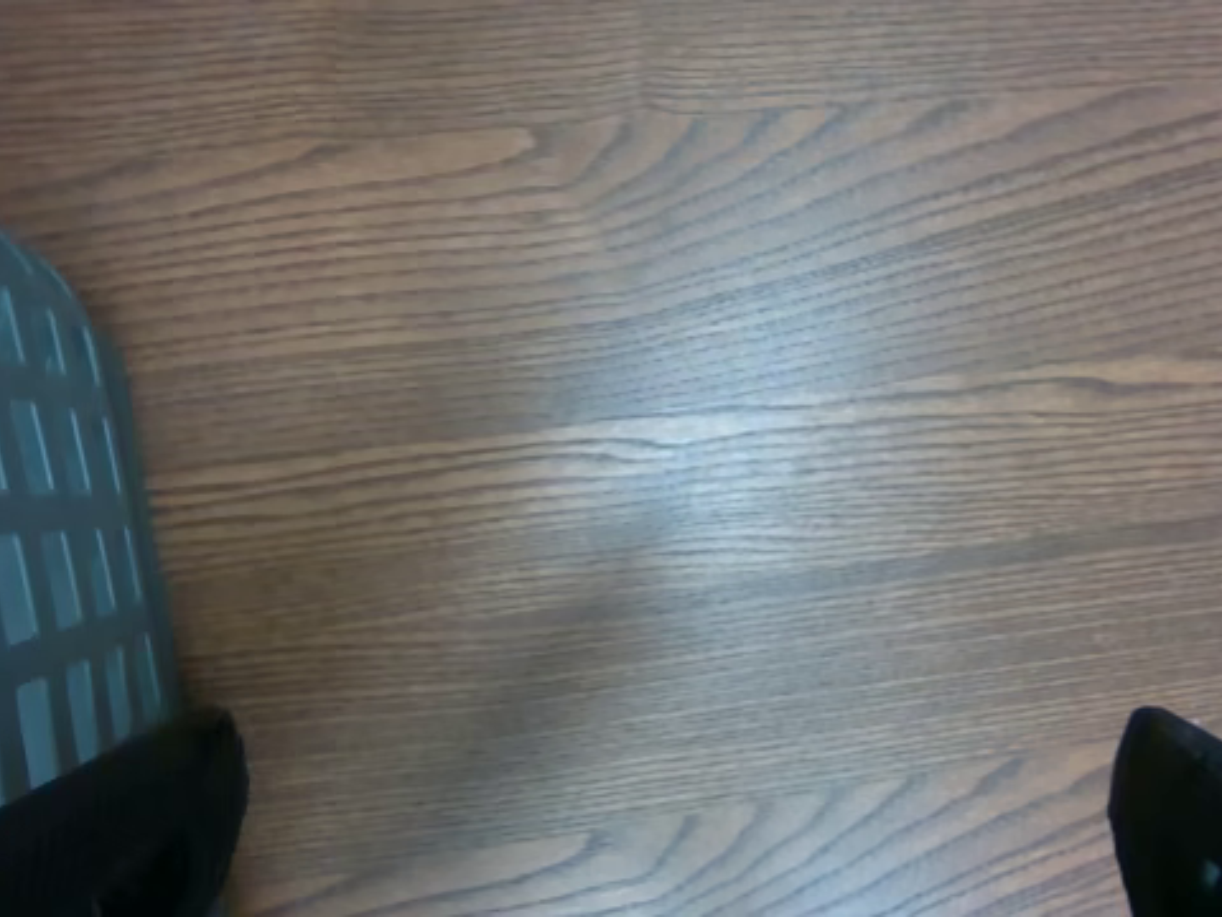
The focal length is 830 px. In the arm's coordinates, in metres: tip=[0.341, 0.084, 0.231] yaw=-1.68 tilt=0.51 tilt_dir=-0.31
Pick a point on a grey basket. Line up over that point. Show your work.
Grey basket: at (8, 622)
Spot straight below the gripper: (596, 572)
Gap right in the image ≈ -0.146 m
Gap up in the image ≈ -0.002 m
Image right, in the arm's axes = (cos(yaw), sin(yaw)) = (cos(-1.68), sin(-1.68)) = (-0.109, -0.994)
Image up, in the arm's axes = (-sin(yaw), cos(yaw)) = (0.994, -0.109)
Move = gap right · image right + gap up · image up = -0.146 · (-0.109, -0.994) + (-0.002) · (0.994, -0.109) = (0.014, 0.145) m
Goal = tip + move = (0.341, 0.084) + (0.014, 0.145) = (0.355, 0.229) m
Distance to move = √(0.014² + 0.145²) = 0.146 m
Lined up already (within 0.02 m)? 0.146 ≥ 0.02, so no
